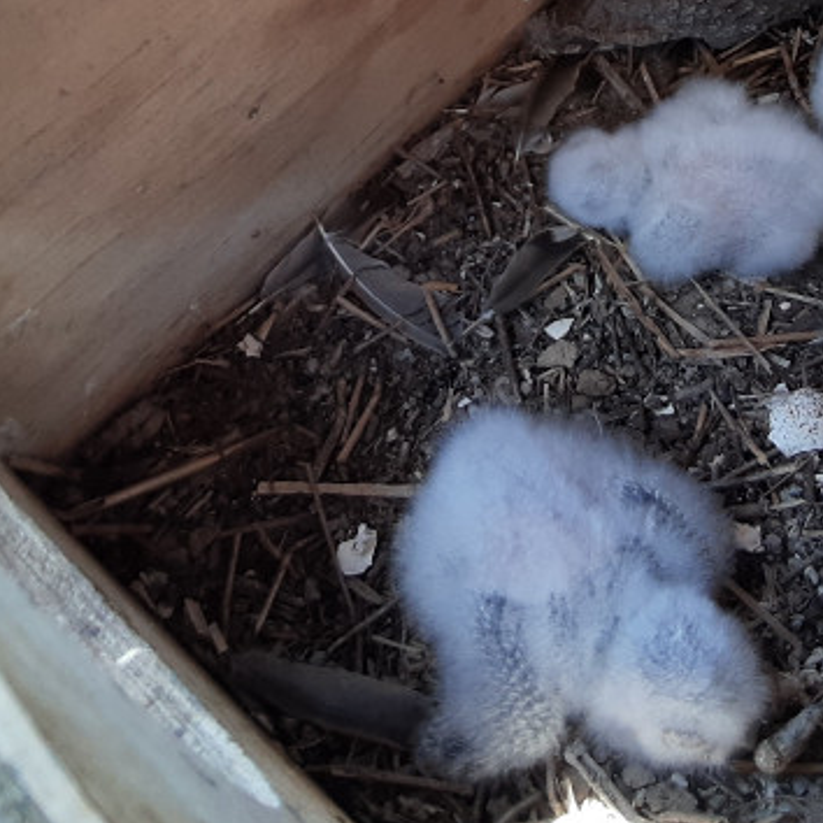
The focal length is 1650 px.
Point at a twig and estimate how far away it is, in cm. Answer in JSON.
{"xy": [335, 489], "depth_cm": 43.5}
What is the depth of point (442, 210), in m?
0.49
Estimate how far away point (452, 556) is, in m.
0.40
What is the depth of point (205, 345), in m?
0.46
